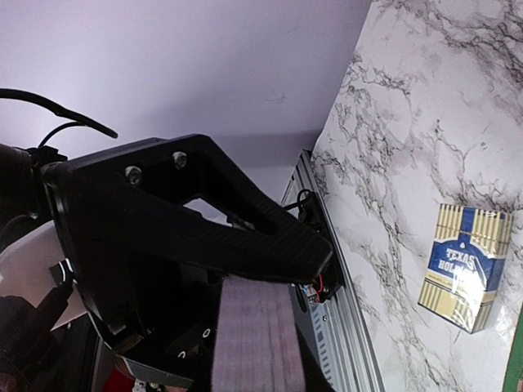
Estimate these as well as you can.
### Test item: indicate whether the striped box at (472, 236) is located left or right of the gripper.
That's right.

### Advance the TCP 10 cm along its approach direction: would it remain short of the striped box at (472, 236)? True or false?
false

